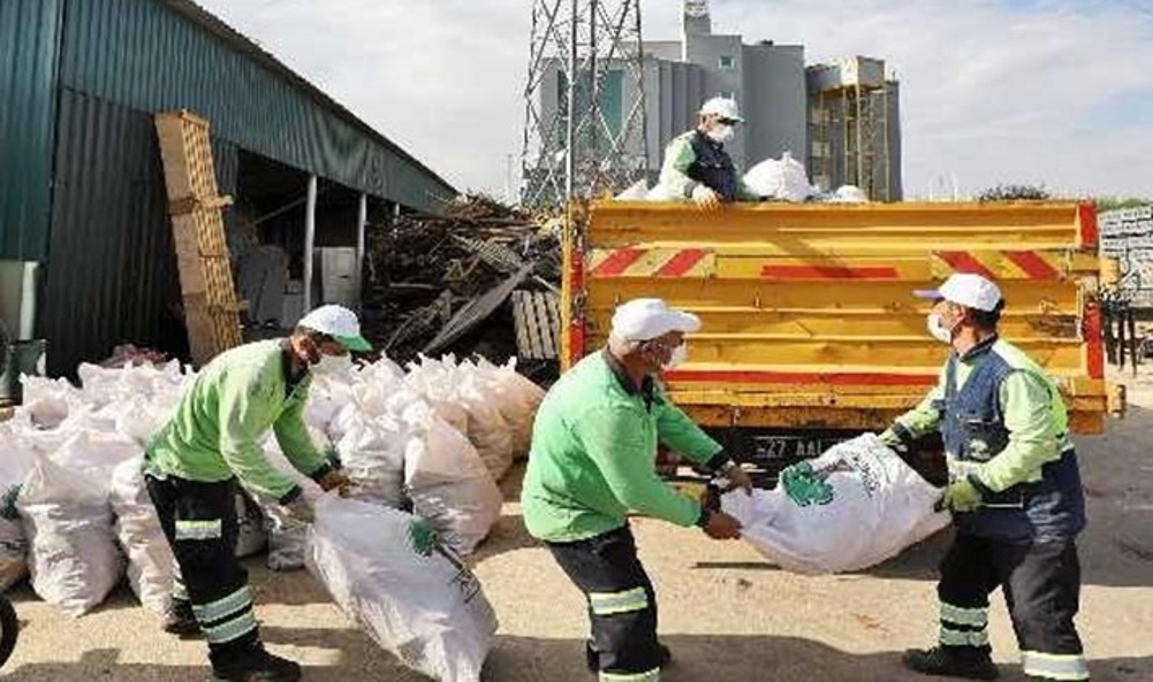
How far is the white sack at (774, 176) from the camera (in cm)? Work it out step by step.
Opposite edges: (742, 177), (808, 177)
Real size ≈ 37.4 cm
Size in pixels = 808 - 742 = 66 px
Focal length ≈ 930 px
Depth = focal length * real size / size in pixels = 930 * 37.4 / 66 = 527.0 cm
